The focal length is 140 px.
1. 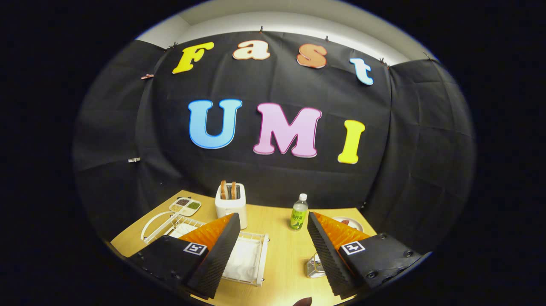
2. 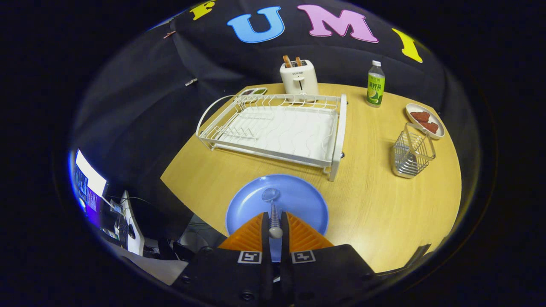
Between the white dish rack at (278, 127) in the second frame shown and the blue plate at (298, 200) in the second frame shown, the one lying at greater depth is the white dish rack.
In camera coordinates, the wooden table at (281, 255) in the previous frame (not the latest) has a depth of 0.391m.
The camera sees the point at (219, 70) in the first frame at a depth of 0.604m.
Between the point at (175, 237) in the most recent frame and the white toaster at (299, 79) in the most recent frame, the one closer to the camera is the white toaster at (299, 79) in the most recent frame.
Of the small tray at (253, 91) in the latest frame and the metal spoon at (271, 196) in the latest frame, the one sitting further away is the small tray.
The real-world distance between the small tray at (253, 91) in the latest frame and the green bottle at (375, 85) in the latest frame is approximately 0.563m.
